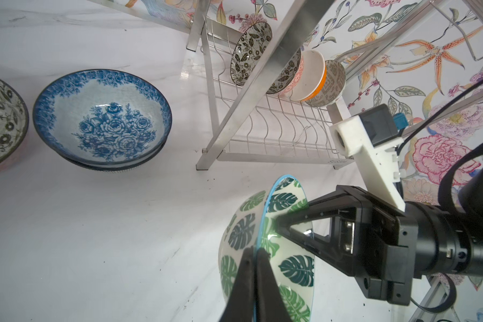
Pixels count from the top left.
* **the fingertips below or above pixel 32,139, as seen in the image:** below
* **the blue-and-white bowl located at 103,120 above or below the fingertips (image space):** above
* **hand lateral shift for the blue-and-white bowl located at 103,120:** left by 19 cm
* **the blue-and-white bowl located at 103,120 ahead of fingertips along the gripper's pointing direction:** 16 cm
